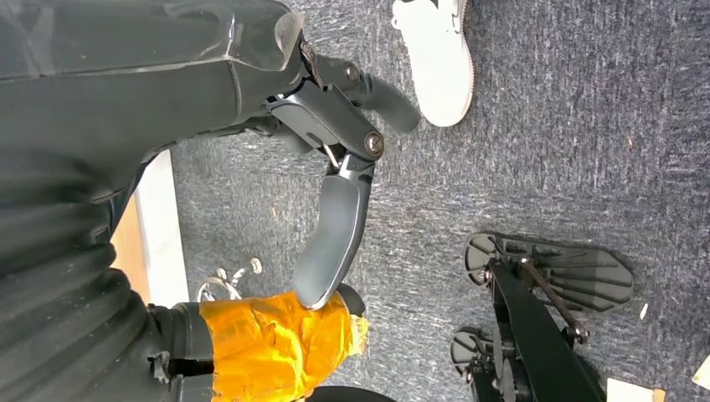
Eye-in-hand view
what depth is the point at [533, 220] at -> Around 43.9 cm.
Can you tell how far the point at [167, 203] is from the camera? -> Around 101.2 cm.
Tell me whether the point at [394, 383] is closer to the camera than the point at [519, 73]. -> No.
